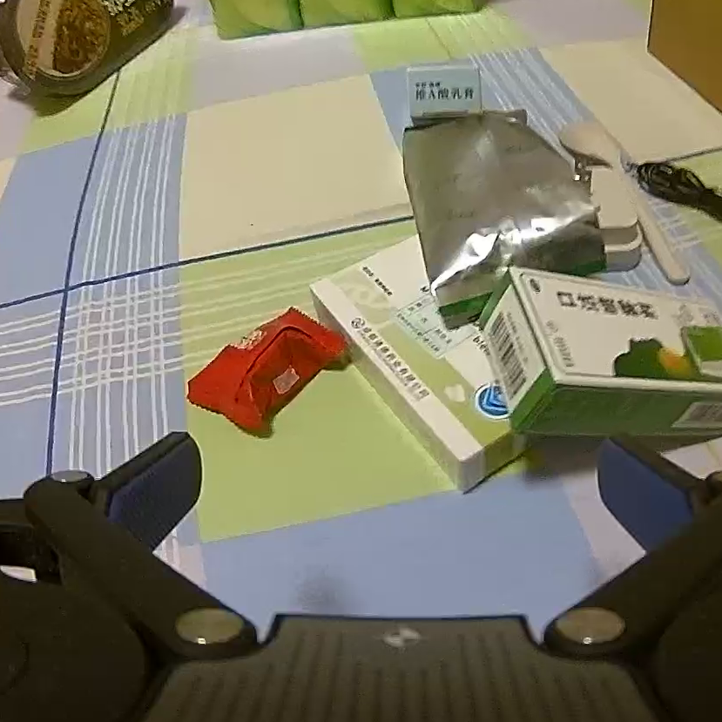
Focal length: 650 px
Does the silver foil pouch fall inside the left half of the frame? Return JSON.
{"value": "no"}
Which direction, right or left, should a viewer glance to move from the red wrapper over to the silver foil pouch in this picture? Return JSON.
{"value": "right"}
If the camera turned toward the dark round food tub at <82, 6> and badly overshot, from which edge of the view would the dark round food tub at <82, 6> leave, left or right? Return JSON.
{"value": "right"}
